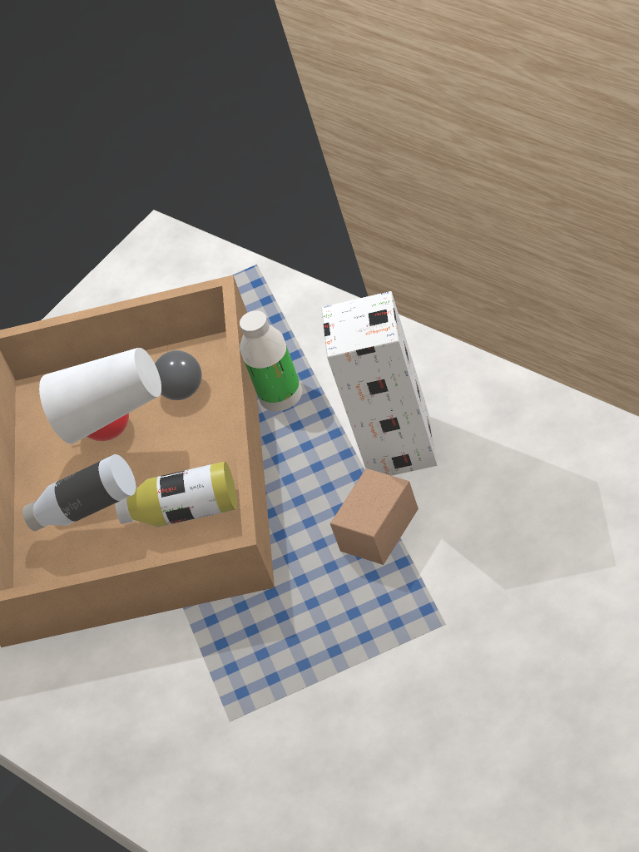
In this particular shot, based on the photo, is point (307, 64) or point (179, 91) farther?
point (179, 91)

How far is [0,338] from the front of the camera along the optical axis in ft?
8.20

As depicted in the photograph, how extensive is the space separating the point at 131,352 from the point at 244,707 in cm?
41.5

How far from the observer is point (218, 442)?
2411 mm

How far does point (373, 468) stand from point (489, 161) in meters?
0.56

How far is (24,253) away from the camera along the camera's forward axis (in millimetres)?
4000

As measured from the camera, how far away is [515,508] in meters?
2.25

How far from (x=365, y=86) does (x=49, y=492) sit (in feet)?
2.45

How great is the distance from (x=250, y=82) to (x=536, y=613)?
220.7cm

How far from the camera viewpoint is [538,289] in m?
2.83

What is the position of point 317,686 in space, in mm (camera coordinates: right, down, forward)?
(-2, 261, 2166)

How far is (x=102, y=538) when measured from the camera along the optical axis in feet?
7.74

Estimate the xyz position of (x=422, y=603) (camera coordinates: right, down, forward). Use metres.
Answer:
(0.105, 0.181, 2.202)

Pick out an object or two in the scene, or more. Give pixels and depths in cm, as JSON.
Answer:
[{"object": "box", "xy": [374, 516], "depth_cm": 222.8}]

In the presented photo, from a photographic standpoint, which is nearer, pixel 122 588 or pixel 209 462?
pixel 122 588

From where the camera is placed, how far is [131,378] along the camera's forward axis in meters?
2.32

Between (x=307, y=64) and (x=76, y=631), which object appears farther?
(x=307, y=64)

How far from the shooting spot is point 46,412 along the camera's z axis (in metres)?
2.34
